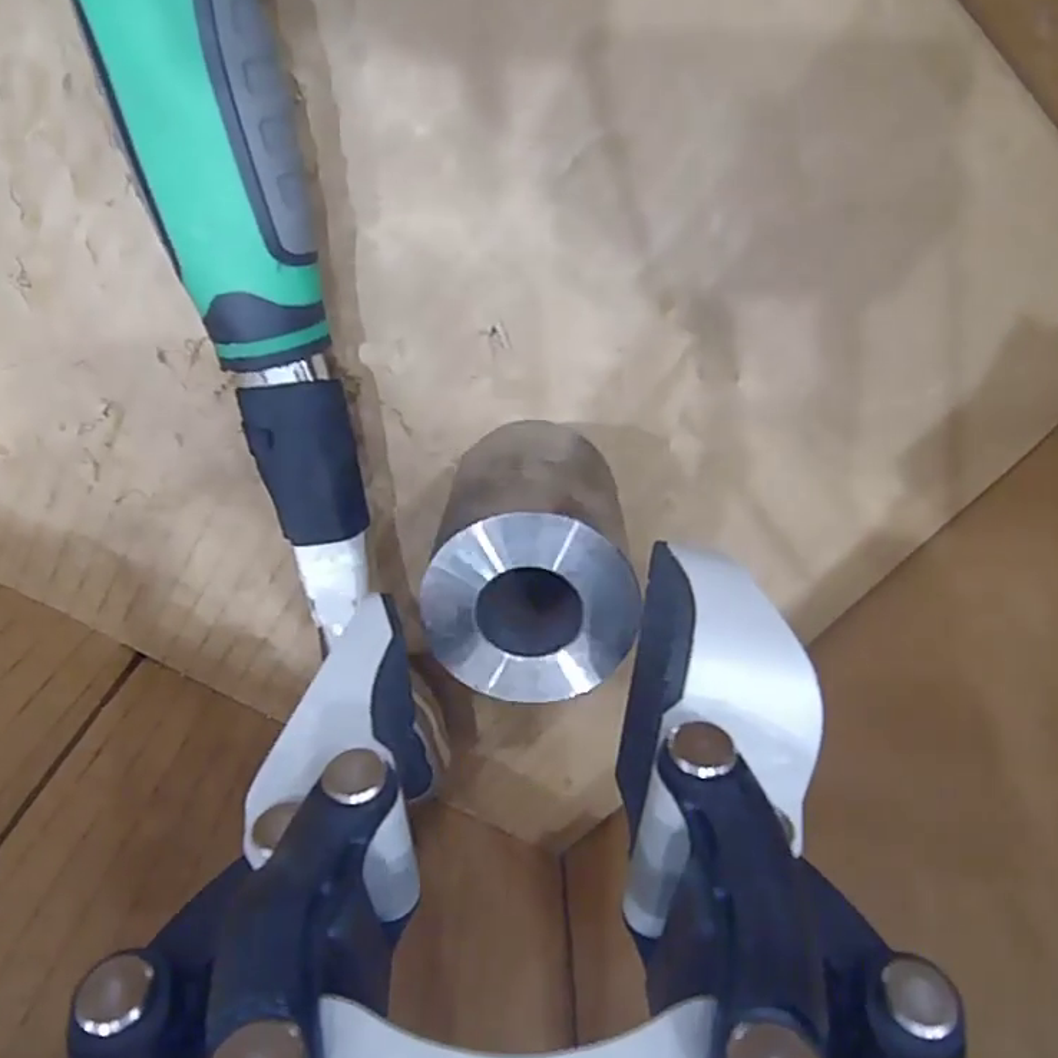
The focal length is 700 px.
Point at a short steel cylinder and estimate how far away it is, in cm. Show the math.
Pixel: (532, 605)
Edge pixels: (420, 589), (625, 541)
Span in the image = sqrt((625 - 420)**2 + (589 - 541)**2) = 211 px
Real span ~ 3.6 cm
Depth = focal length * real span / span in the image = 700 * 3.6 / 211 = 11.9 cm
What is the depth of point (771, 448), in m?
0.157
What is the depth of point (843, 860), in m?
0.149
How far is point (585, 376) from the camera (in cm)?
14.8
